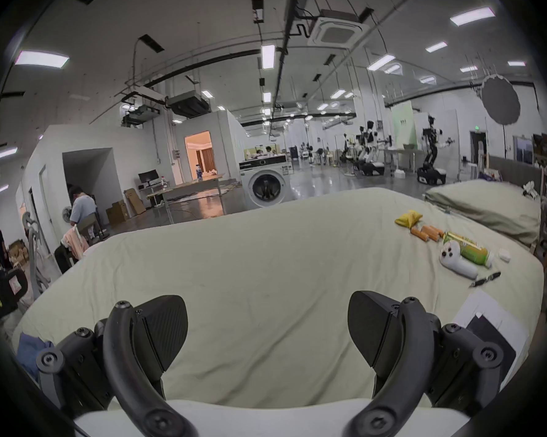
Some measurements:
Question: What's the depth of the surface at (128,277) in this frame?
Answer: Approximately 0.46 meters.

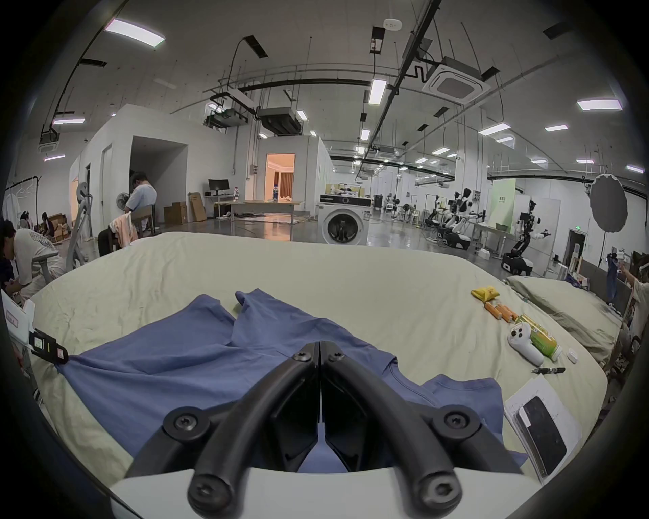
Question: What's the depth of the surface at (487,298) in this frame?
Answer: Approximately 0.48 meters.

